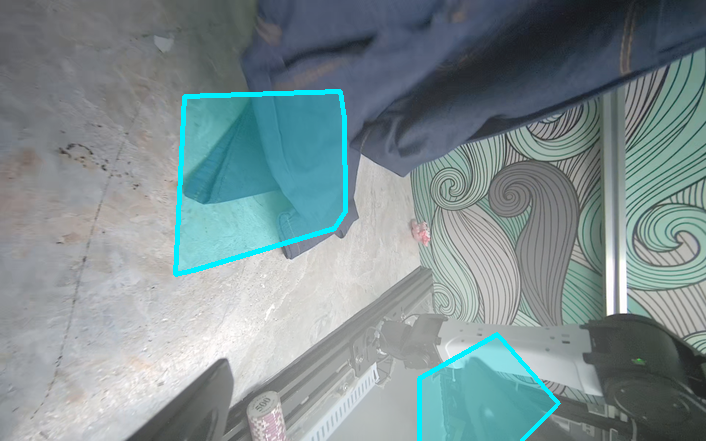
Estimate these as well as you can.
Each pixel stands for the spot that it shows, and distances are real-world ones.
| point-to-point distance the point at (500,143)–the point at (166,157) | 683 mm |
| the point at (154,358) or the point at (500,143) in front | the point at (154,358) |
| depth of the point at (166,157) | 262 mm |
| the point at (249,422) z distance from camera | 299 mm |
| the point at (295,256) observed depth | 375 mm |
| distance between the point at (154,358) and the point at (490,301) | 754 mm |
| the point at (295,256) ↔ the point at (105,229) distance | 210 mm |
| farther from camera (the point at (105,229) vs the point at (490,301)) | the point at (490,301) |
